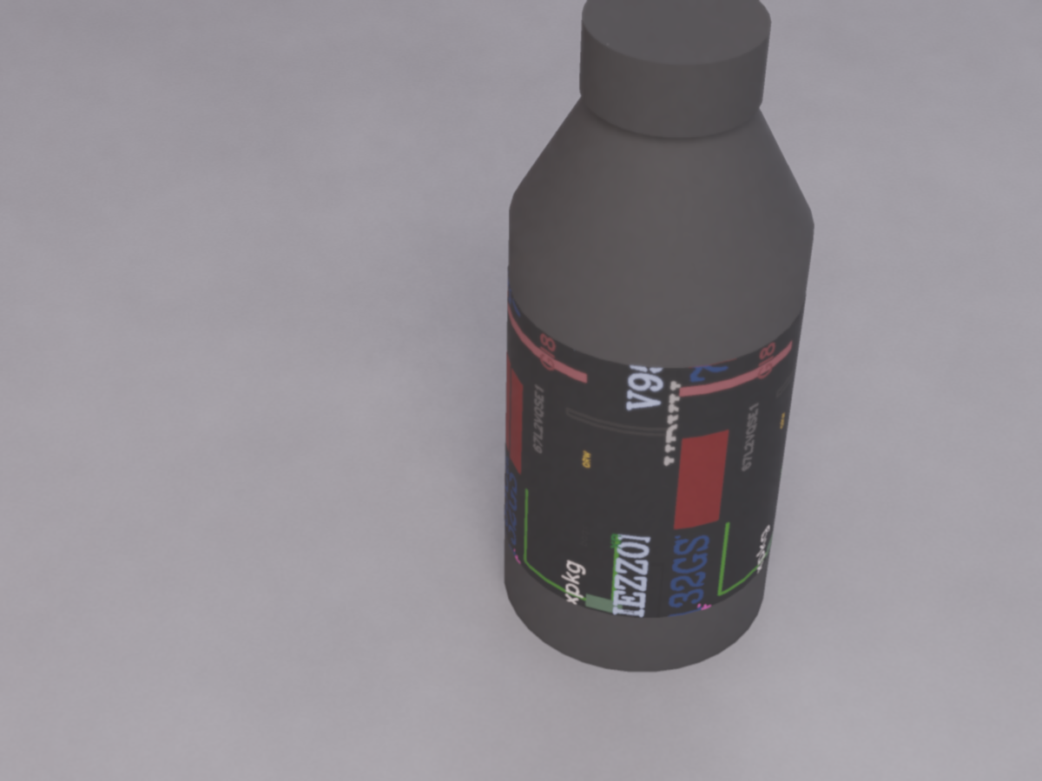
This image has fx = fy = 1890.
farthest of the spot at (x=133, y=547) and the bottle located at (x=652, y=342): The spot at (x=133, y=547)
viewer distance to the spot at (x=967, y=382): 43 centimetres
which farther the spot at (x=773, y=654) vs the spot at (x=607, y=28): The spot at (x=773, y=654)
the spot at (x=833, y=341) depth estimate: 44 centimetres
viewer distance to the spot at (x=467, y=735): 35 centimetres
